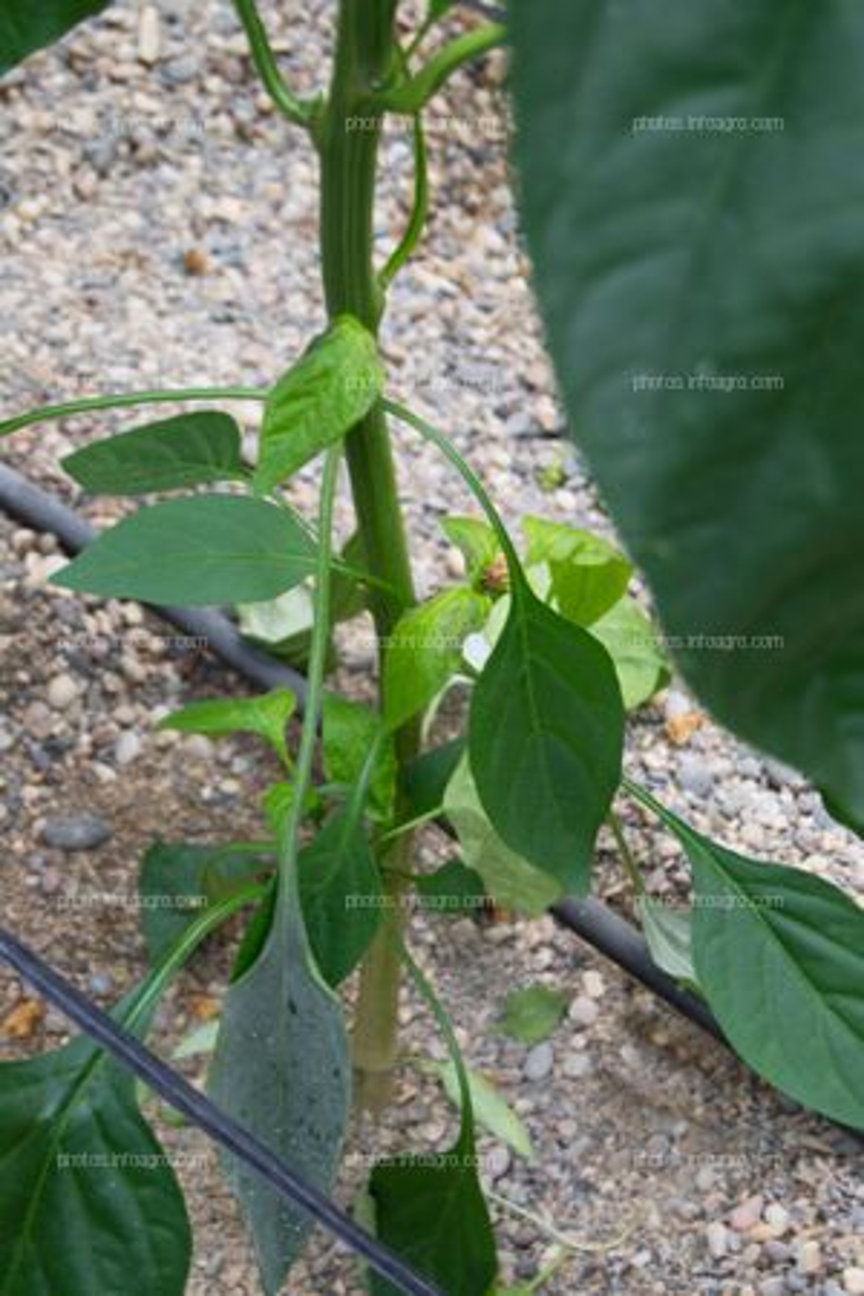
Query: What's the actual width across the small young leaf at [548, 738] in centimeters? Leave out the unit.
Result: 4.6
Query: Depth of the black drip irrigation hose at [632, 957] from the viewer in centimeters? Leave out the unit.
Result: 118.9
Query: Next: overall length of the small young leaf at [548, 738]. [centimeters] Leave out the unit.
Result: 9.2
